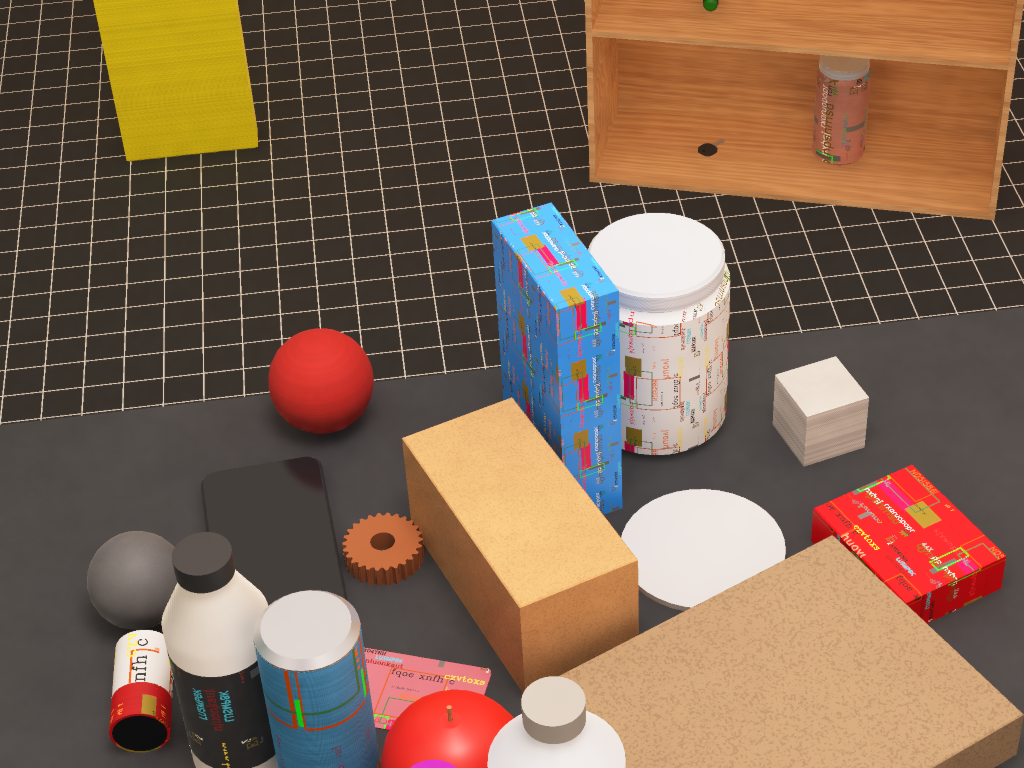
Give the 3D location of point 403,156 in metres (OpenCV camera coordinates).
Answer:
(-0.154, -0.324, 2.919)

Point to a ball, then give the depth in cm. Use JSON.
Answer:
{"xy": [320, 381], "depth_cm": 126.6}

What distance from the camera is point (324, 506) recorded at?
1250 millimetres

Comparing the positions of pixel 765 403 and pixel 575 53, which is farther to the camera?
pixel 575 53

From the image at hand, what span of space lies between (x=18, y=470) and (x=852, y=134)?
1.736 m

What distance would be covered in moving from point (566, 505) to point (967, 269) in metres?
1.636

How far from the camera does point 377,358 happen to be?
8.496 ft

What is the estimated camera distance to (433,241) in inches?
108.91

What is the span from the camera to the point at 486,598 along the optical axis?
1.145 m

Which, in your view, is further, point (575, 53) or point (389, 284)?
point (575, 53)

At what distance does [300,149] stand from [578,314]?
1866 millimetres

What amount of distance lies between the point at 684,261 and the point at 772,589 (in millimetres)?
205

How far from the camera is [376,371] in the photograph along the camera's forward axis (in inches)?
101.22

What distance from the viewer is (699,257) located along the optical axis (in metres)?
1.219

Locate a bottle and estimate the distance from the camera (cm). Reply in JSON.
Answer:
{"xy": [217, 656], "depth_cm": 103.3}

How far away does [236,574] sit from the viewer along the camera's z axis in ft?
3.407

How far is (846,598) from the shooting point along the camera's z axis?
44.83 inches

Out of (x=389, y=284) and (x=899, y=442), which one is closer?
(x=899, y=442)

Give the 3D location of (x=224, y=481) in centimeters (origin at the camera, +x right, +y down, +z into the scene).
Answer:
(-17.8, 6.0, 127.1)
